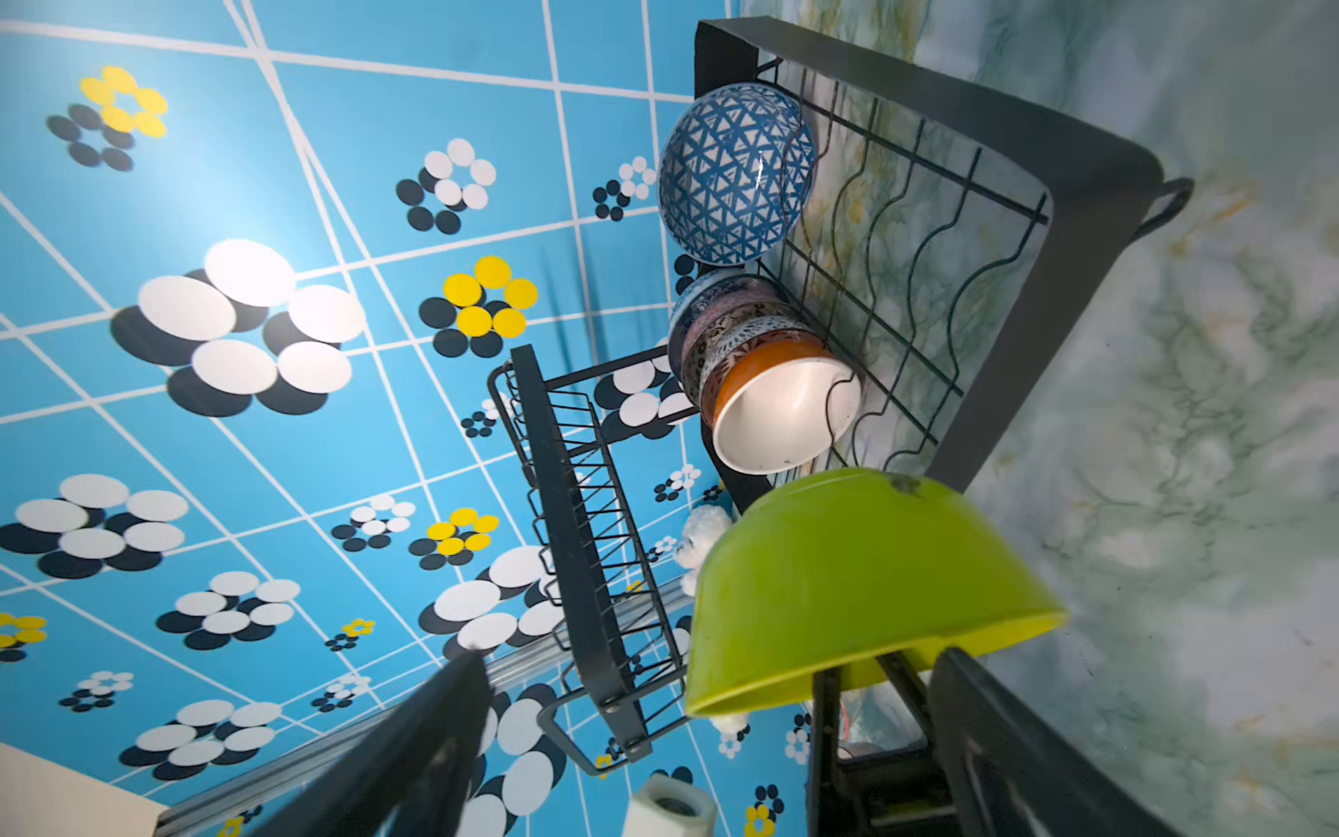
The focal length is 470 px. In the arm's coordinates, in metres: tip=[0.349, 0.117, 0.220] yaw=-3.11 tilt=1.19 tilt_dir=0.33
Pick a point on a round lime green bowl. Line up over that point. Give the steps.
Round lime green bowl: at (862, 565)
Where the gripper would land: (1295, 398)
Error right in the image ≈ -0.012 m
Error up in the image ≈ -0.013 m
Image right, in the arm's axes = (cos(yaw), sin(yaw)) = (cos(-3.11), sin(-3.11)) = (-1.000, -0.032)
Image up, in the arm's axes = (-sin(yaw), cos(yaw)) = (0.032, -1.000)
Move = error right * image right + error up * image up = -0.012 * (-1.000, -0.032) + (-0.013) * (0.032, -1.000) = (0.012, 0.013) m
Target = tip + move = (0.349, 0.117) + (0.012, 0.013) = (0.361, 0.130) m
Length of the move = sqrt(0.012^2 + 0.013^2) = 0.018 m
Already lined up (within 0.02 m)? 0.018 < 0.02, so yes
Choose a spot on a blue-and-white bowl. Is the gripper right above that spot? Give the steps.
Blue-and-white bowl: at (741, 158)
Where the gripper would land: (1295, 398)
Error right in the image ≈ -0.278 m
Error up in the image ≈ 0.004 m
Image right, in the arm's axes = (cos(yaw), sin(yaw)) = (cos(-3.11), sin(-3.11)) = (-1.000, -0.032)
Image up, in the arm's axes = (-sin(yaw), cos(yaw)) = (0.032, -1.000)
Move = error right * image right + error up * image up = -0.278 * (-1.000, -0.032) + 0.004 * (0.032, -1.000) = (0.278, 0.005) m
Target = tip + move = (0.349, 0.117) + (0.278, 0.005) = (0.627, 0.122) m
Length of the move = sqrt(0.278^2 + 0.005^2) = 0.278 m
Lined up (within 0.02 m)? 0.278 >= 0.02, so no
